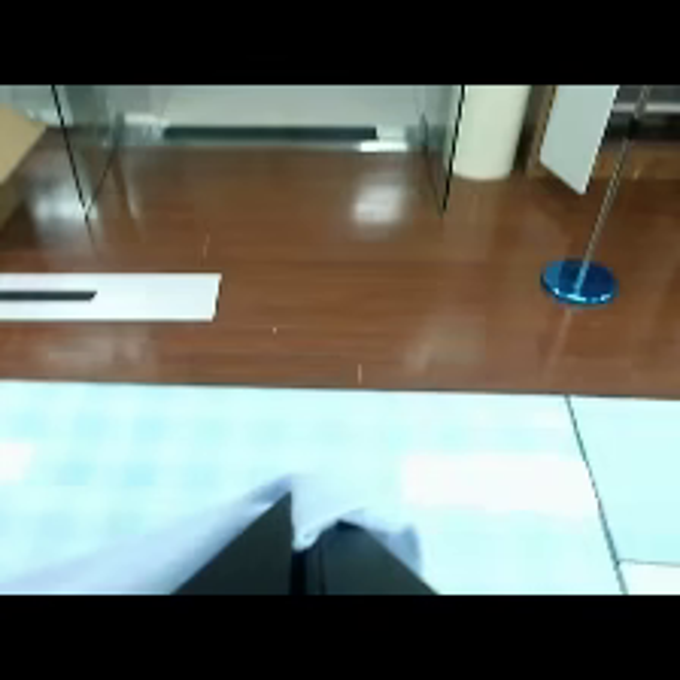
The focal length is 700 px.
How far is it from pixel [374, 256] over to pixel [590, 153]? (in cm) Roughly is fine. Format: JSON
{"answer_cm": 39}
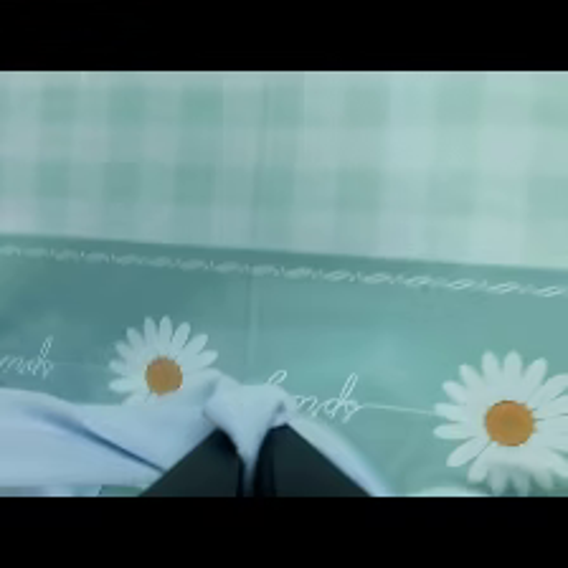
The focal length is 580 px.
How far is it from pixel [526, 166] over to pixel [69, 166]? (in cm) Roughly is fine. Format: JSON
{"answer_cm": 44}
